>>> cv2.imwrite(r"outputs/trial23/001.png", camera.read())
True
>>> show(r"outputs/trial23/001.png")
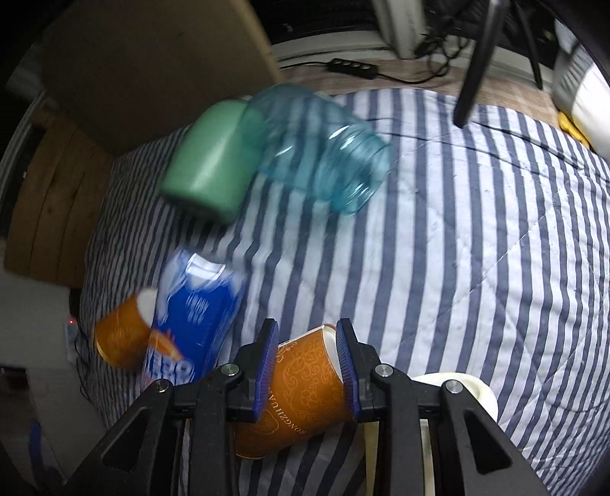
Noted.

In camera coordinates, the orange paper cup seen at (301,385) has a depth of 98 millimeters.
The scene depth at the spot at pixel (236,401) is 66 millimeters.
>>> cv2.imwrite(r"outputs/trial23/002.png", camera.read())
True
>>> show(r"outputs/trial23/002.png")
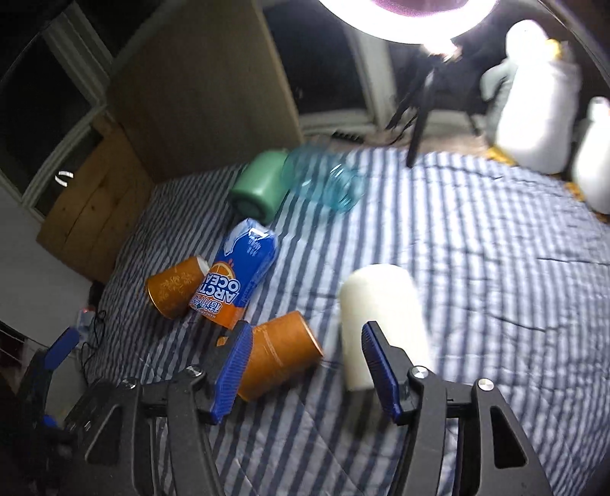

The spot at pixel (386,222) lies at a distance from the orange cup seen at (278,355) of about 211 millimeters.
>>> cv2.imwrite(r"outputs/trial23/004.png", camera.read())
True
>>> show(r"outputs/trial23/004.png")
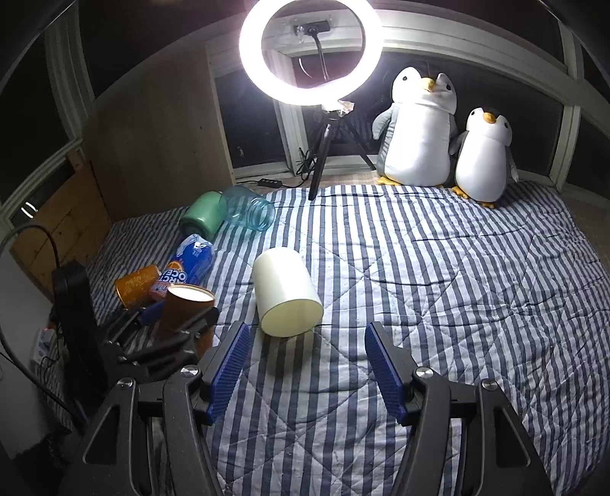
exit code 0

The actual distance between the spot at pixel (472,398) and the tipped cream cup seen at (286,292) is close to 216 millimeters.
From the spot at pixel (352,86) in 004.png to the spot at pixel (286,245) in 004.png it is 348 millimeters.
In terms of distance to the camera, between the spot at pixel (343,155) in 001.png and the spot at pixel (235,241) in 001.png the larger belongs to the spot at pixel (235,241) in 001.png.
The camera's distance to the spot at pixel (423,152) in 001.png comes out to 162 millimeters.
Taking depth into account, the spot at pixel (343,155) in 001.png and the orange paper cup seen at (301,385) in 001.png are 129 millimeters apart.
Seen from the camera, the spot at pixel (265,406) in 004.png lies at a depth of 238 millimeters.
